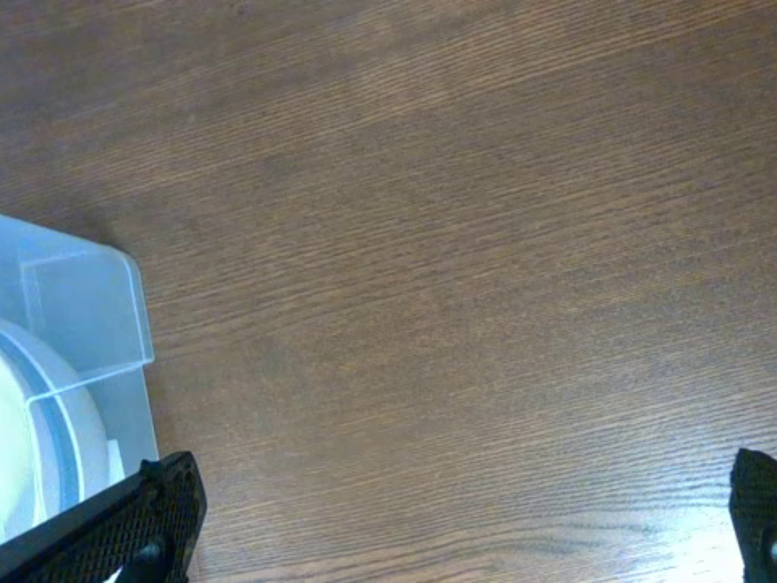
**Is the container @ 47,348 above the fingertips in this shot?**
Yes.

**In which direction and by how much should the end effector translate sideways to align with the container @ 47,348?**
23.5 cm left.

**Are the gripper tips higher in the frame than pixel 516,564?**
Yes.

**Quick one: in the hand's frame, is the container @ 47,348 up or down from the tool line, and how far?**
8.4 cm down.

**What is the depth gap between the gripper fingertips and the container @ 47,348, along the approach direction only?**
18.4 cm.

